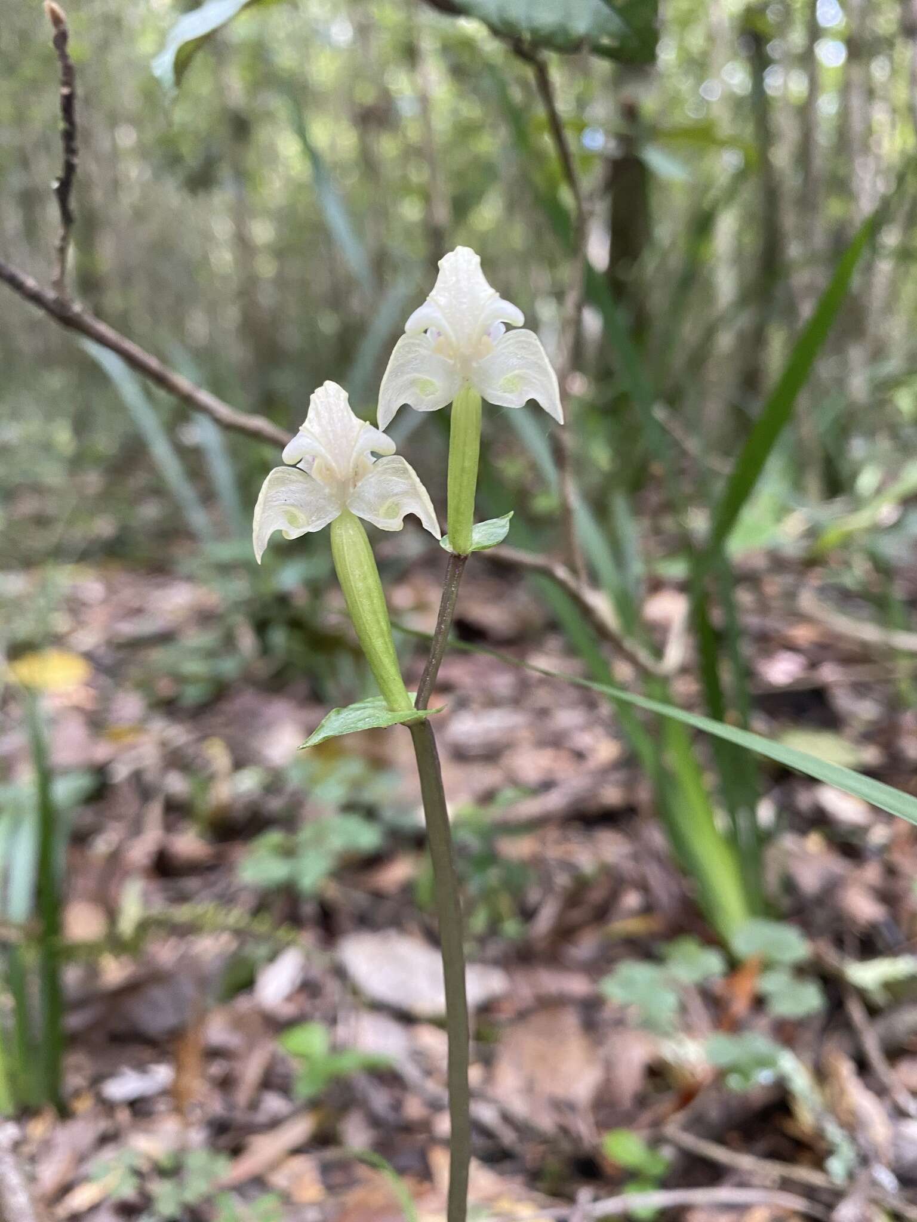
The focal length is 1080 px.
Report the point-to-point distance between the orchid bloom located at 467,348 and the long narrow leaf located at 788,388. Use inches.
4.4 inches
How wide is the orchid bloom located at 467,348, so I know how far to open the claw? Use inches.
0.8 inches
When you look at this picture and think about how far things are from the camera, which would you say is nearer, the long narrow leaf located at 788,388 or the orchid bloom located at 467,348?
The orchid bloom
